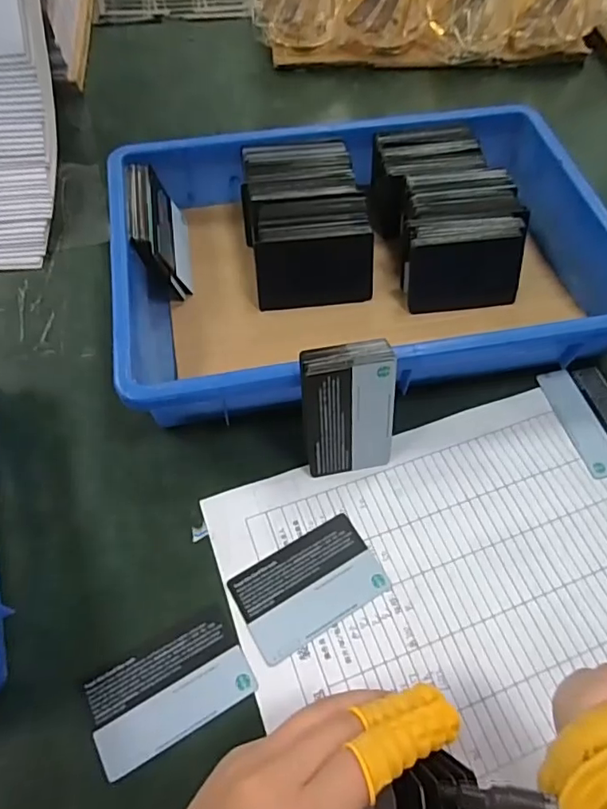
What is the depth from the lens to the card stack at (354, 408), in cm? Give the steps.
Opposite edges: (347, 344), (347, 472)
Real size across the line of sight ≈ 8.0 cm
Size in the image = 472 - 344 = 128 px
Focal length ≈ 530 px
Depth = focal length × real size / size in the image = 530 × 8.0 / 128 = 33.1 cm
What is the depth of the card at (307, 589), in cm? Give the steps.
Opposite edges: (247, 628), (373, 551)
Real size across the line of sight ≈ 8.8 cm
Size in the image = √((373 - 247)² + (628 - 551)²) = 148 px
Depth = focal length × real size / size in the image = 530 × 8.8 / 148 = 31.5 cm
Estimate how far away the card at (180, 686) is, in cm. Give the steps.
Opposite edges: (92, 738), (242, 650)
Real size across the line of sight ≈ 9.4 cm
Size in the image = √((242 - 92)² + (738 - 650)²) = 174 px
Depth = focal length × real size / size in the image = 530 × 9.4 / 174 = 28.6 cm
